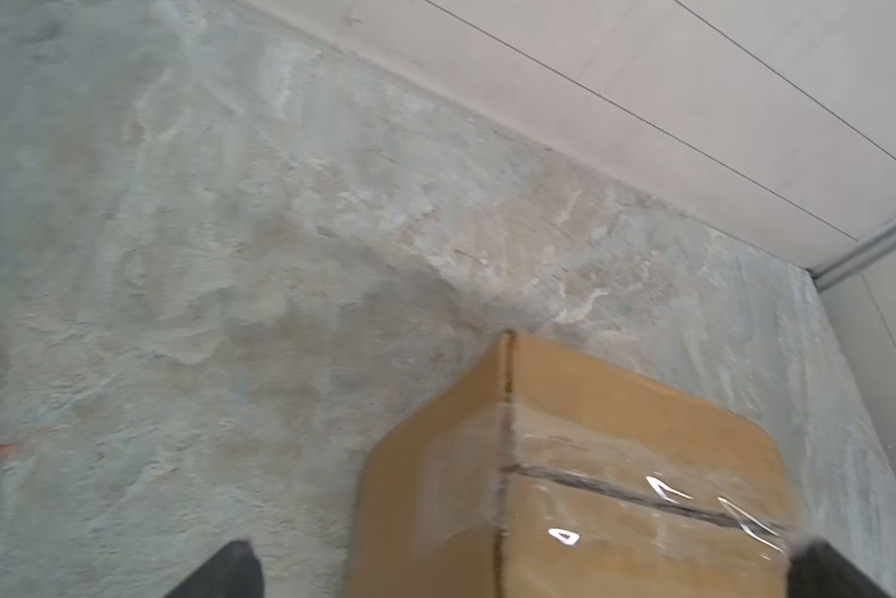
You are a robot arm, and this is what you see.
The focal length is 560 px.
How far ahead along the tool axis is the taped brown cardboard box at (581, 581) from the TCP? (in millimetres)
75 mm
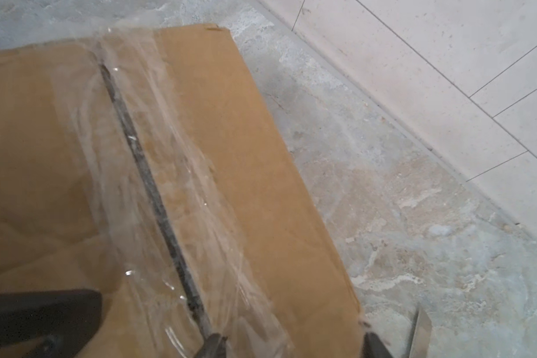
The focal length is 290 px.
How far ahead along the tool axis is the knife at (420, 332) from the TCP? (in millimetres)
147 mm
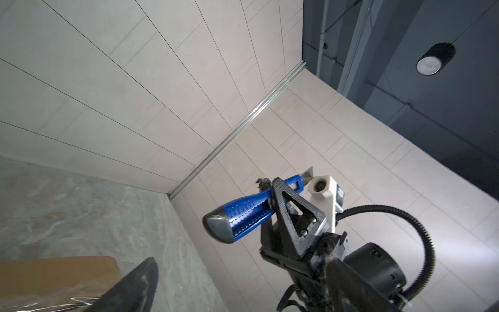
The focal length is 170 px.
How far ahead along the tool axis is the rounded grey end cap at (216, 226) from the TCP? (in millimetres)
56 mm
